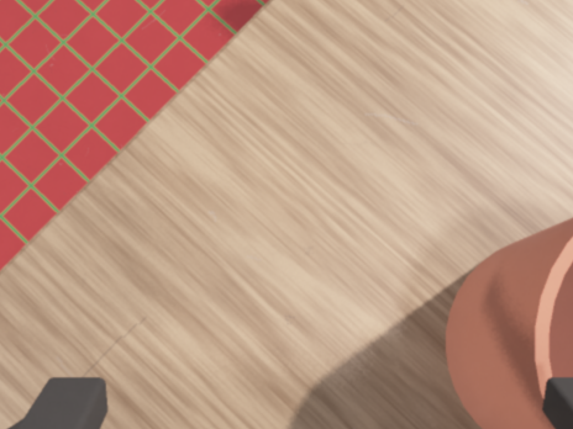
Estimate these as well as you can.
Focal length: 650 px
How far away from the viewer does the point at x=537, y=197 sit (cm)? 23.2 cm
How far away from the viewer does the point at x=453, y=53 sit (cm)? 24.3 cm
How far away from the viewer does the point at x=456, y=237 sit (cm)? 23.0 cm
